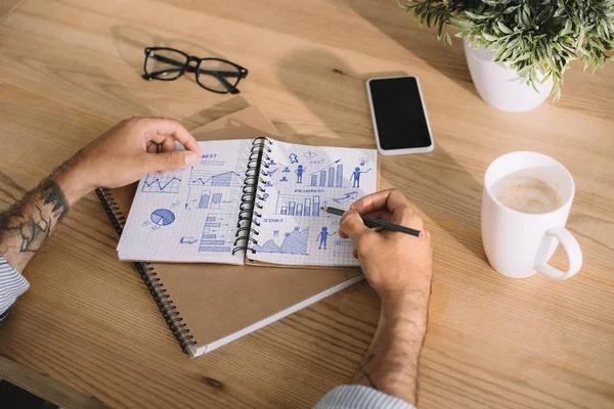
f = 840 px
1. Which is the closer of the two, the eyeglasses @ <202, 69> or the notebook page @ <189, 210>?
the notebook page
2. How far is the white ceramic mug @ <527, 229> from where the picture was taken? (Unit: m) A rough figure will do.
0.83 m
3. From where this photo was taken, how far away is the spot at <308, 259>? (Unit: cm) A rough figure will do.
92 cm
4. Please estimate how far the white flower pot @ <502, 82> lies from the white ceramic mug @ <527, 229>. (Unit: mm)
233 mm
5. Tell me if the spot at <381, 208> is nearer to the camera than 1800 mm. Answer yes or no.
yes
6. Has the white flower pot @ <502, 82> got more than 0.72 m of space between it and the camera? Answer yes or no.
yes
